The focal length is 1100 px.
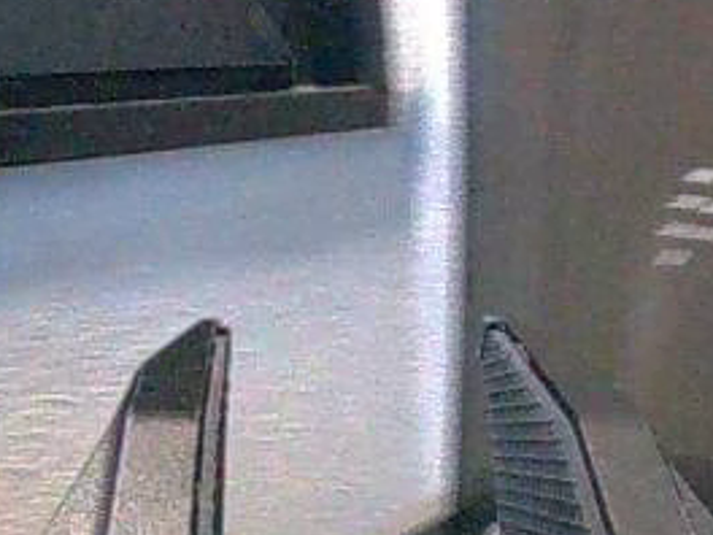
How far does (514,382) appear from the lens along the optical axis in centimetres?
10.1

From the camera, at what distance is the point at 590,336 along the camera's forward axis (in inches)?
15.41

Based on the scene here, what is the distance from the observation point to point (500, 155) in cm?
40.2

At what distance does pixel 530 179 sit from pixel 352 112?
0.838ft

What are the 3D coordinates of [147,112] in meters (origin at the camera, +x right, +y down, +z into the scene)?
(-0.106, -0.079, 0.541)

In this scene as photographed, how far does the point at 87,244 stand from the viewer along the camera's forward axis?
1.733 ft

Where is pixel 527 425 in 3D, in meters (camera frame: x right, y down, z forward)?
(0.015, 0.014, 0.097)

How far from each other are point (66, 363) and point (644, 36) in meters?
0.31

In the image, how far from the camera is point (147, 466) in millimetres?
81

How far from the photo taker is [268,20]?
62.4cm

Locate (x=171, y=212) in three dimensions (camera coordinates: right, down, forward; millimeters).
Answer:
(-97, -30, 564)

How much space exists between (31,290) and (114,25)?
15.1 cm

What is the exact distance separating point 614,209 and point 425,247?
1.046 feet

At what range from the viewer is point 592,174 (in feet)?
1.25

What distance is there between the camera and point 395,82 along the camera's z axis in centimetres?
64.1

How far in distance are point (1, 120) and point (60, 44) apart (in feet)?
0.23

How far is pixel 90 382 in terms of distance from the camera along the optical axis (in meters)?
0.53

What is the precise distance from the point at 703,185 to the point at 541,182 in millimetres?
57
